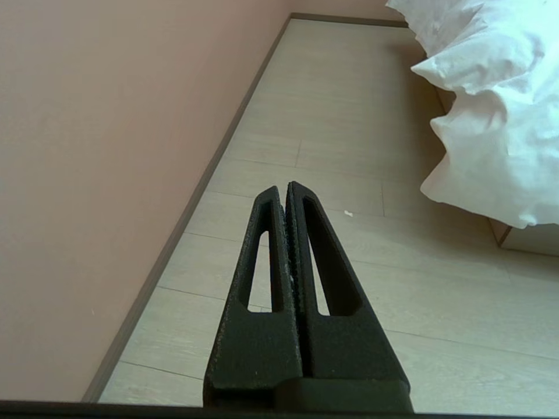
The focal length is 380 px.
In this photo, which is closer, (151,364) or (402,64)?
(151,364)

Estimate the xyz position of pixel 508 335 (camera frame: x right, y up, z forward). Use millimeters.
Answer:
(506, -281, 872)

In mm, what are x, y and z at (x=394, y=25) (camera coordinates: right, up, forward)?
(806, 1294, 2742)

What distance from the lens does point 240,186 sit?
4.016 feet

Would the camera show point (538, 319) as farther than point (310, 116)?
No

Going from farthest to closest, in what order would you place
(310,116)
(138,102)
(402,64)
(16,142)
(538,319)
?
(402,64), (310,116), (538,319), (138,102), (16,142)

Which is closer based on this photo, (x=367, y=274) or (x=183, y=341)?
(x=183, y=341)

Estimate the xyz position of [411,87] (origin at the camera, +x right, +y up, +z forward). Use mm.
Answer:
(653, 607, 1933)

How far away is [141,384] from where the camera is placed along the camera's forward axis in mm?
711

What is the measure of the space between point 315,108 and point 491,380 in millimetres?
1226

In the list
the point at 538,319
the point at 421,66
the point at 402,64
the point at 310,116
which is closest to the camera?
the point at 421,66

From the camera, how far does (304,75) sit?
198.1 cm

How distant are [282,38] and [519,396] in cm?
226.0

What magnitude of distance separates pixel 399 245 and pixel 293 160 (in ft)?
1.60

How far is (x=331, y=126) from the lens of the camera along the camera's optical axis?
1569 mm

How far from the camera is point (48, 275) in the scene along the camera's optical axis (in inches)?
19.55

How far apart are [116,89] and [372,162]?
0.98 m

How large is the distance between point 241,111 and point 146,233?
89.5cm

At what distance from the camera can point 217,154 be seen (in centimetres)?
130.0

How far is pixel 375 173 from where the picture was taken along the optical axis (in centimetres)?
132.7

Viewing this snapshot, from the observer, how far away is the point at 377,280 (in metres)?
0.97

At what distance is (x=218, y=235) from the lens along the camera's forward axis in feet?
3.44

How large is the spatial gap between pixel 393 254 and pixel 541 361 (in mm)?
380
